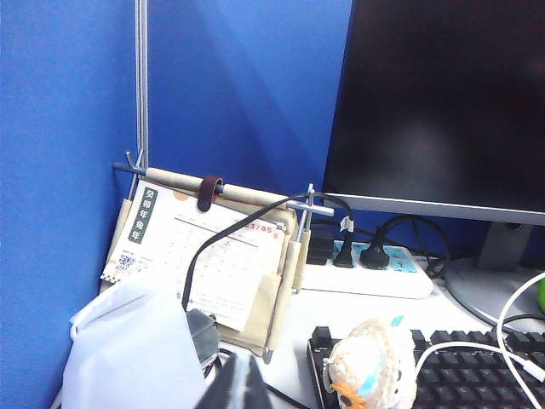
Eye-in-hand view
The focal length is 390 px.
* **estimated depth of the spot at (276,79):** 20.9 inches.
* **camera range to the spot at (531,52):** 15.3 inches.
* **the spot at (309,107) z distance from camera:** 21.6 inches.
